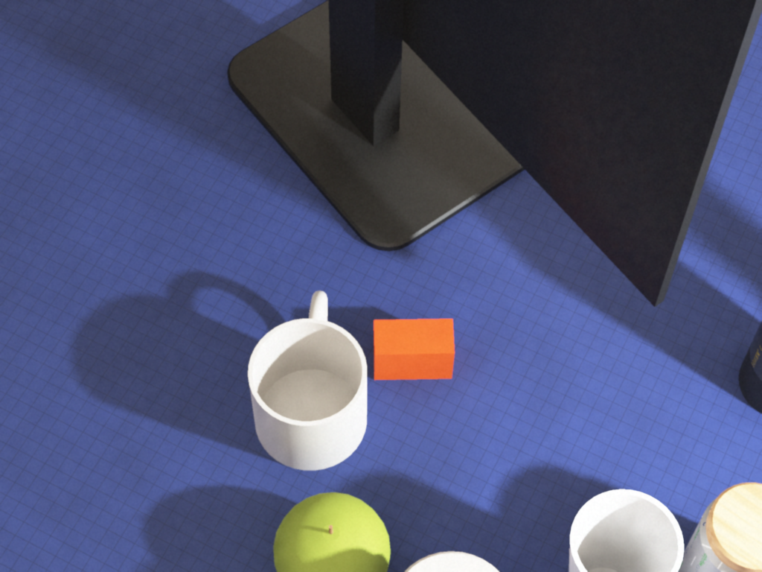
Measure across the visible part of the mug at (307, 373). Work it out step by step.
True size ≈ 10.7 cm
Opposite edges: (300, 319), (321, 468)
Size in the image = √((321 - 300)² + (468 - 319)²) = 150 px
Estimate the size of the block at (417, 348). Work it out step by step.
True size ≈ 5.6 cm
Opposite edges: (373, 350), (454, 348)
Size in the image = √((454 - 373)² + (350 - 348)²) = 81 px
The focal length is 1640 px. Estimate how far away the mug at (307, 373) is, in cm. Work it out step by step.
Distance = focal length · true size / size in the image = 1640 · 10.7 / 150 = 117.0 cm
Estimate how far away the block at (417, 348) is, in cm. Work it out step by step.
Distance = focal length · true size / size in the image = 1640 · 5.6 / 81 = 113.4 cm
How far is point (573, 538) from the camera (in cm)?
100.4
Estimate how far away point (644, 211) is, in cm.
100.9
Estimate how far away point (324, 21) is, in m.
1.320
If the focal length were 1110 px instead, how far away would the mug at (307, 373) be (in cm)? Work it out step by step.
Distance = focal length · true size / size in the image = 1110 · 10.7 / 150 = 79.2 cm
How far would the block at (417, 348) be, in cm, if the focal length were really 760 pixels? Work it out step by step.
Distance = focal length · true size / size in the image = 760 · 5.6 / 81 = 52.5 cm
